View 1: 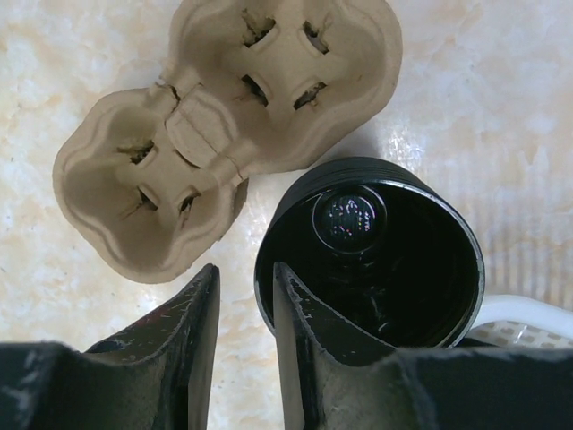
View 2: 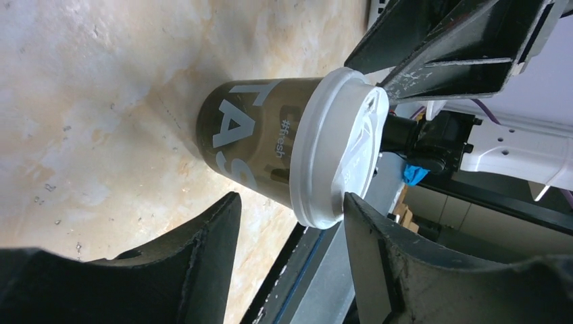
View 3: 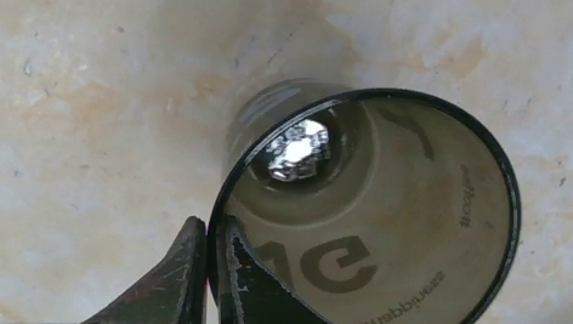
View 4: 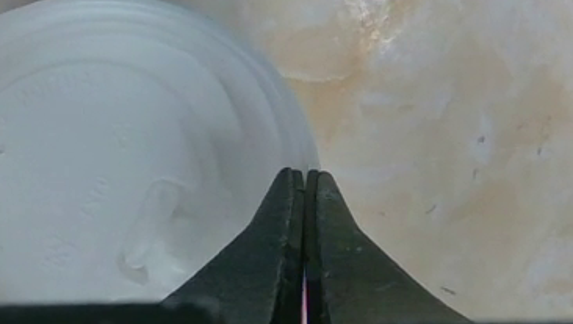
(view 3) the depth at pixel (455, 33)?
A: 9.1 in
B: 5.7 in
A
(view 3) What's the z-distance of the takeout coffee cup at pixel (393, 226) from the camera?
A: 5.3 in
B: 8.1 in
B
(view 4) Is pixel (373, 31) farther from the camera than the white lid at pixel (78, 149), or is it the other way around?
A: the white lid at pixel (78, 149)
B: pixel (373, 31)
B
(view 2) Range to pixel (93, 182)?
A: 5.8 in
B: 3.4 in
A
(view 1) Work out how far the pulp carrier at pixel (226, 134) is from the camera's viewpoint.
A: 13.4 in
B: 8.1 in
B
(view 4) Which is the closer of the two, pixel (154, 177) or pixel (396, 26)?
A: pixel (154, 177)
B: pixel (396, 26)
A
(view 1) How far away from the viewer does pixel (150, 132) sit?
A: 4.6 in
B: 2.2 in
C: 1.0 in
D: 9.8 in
D
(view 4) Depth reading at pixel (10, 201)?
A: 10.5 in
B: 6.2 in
B
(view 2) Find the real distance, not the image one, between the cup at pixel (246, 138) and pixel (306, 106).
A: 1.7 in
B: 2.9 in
A
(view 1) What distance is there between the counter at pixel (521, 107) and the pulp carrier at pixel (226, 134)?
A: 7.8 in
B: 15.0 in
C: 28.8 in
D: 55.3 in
A
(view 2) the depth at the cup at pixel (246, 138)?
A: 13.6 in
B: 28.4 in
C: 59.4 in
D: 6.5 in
D
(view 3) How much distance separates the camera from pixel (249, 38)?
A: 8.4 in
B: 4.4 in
A
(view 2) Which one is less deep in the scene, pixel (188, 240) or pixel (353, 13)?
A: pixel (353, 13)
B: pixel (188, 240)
B
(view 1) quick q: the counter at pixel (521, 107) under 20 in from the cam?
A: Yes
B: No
A
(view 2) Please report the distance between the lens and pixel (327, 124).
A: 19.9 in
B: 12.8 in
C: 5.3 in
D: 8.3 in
C
